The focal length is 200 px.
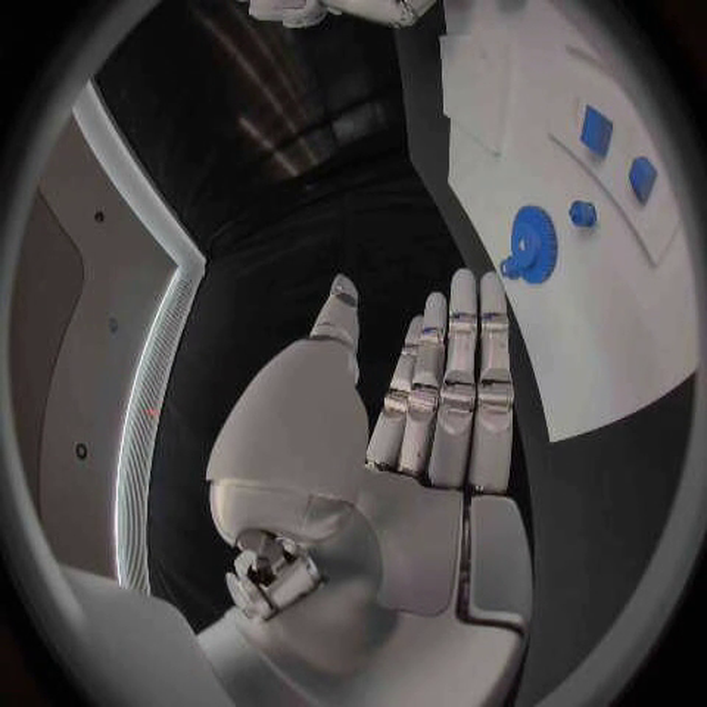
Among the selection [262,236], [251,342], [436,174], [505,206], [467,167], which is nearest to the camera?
[505,206]

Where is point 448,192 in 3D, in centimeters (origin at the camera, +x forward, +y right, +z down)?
(30.4, 17.1, -24.3)

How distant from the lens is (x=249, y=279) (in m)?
1.119

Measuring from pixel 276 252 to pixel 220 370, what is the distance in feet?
2.124

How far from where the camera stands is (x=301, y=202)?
3.698 feet

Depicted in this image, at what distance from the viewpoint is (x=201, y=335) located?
114.6 centimetres

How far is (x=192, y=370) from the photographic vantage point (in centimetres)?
106.9

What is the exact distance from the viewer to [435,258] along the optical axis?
762mm

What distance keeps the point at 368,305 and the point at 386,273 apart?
142 millimetres

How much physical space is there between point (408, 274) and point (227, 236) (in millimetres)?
1415

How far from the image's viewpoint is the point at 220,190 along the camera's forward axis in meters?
0.999

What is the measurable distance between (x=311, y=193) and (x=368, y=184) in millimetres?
361

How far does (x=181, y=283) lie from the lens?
1230mm

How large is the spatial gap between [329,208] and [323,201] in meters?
0.104

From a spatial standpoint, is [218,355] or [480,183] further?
[218,355]

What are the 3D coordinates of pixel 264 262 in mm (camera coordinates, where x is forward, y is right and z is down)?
(1117, -571, -456)

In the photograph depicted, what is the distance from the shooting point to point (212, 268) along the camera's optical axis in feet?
4.518

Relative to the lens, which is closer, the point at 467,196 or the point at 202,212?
the point at 467,196

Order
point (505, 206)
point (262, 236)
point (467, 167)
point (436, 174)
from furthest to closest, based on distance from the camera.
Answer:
1. point (262, 236)
2. point (436, 174)
3. point (467, 167)
4. point (505, 206)

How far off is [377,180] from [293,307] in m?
0.768

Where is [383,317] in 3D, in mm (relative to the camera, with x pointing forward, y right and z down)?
(755, 103, -114)

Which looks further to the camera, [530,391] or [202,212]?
[202,212]

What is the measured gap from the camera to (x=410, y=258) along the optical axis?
31.44 inches
